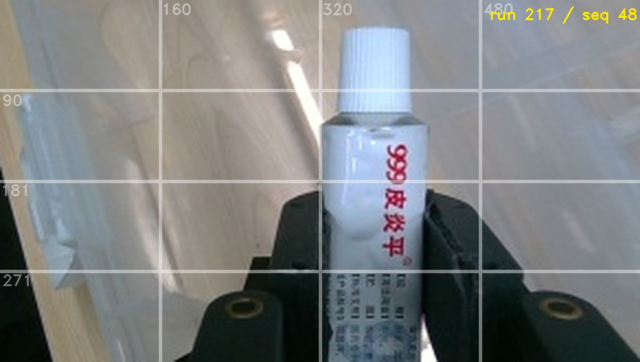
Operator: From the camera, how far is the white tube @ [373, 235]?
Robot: The depth is 9.3 centimetres.
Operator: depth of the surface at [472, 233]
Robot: Its depth is about 8.5 centimetres.
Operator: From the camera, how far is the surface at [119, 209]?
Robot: 27.2 centimetres from the camera.
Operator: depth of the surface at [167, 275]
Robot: About 26.1 centimetres from the camera.
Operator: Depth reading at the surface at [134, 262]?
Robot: Roughly 26.3 centimetres from the viewpoint.
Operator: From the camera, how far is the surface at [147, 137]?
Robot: I'd estimate 28.6 centimetres.
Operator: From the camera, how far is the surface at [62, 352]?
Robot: About 24.6 centimetres from the camera.
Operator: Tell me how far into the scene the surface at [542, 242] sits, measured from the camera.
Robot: Looks like 27.0 centimetres.
